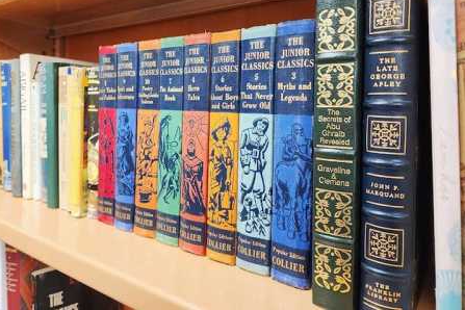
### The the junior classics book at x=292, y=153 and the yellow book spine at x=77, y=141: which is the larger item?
The the junior classics book.

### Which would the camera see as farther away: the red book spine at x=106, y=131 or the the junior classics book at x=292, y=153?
The red book spine.

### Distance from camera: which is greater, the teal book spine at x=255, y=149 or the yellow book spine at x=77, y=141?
The yellow book spine.

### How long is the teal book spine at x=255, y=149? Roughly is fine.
22 centimetres.

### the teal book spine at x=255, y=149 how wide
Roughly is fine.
3 centimetres.

